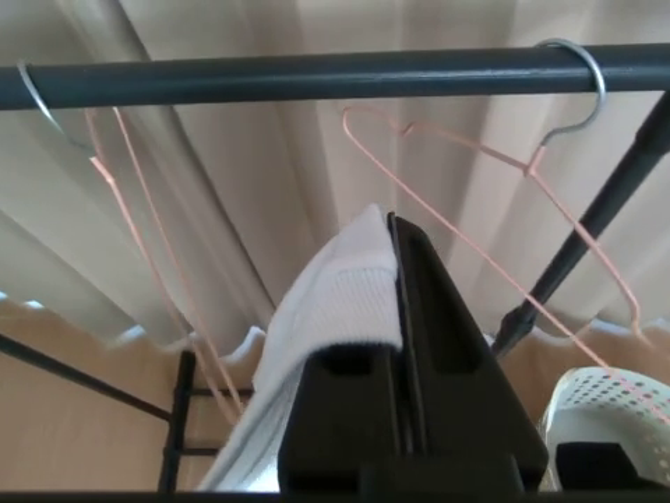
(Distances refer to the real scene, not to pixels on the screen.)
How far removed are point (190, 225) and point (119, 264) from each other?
0.226 metres

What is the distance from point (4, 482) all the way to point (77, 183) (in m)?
1.053

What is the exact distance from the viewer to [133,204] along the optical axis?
812mm

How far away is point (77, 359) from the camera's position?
1.473 metres

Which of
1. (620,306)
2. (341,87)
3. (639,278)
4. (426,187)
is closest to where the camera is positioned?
(341,87)

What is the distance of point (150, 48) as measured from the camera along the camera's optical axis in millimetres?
511

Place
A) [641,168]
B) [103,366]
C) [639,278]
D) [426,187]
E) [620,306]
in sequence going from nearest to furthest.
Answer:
1. [641,168]
2. [426,187]
3. [639,278]
4. [620,306]
5. [103,366]

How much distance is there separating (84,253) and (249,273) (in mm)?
345

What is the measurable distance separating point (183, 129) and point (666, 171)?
73.2 centimetres

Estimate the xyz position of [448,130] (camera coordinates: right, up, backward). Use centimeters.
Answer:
(15.9, 16.7, -62.8)

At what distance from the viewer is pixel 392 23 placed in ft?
1.680

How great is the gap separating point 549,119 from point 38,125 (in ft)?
2.378

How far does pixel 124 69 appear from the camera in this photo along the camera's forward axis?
24.0cm

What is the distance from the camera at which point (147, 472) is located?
1278 millimetres

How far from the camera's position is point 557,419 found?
1226 mm

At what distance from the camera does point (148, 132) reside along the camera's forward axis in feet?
2.111

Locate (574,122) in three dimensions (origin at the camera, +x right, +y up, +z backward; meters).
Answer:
(0.338, 0.182, -0.629)

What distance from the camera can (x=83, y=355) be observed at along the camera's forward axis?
1.479 m

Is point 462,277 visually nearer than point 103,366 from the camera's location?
Yes

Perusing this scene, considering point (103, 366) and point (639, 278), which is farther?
point (103, 366)

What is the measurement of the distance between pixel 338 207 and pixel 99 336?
3.485 ft

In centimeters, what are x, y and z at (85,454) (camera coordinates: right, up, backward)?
(-70.9, -58.0, -132.0)

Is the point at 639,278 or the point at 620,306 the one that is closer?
the point at 639,278
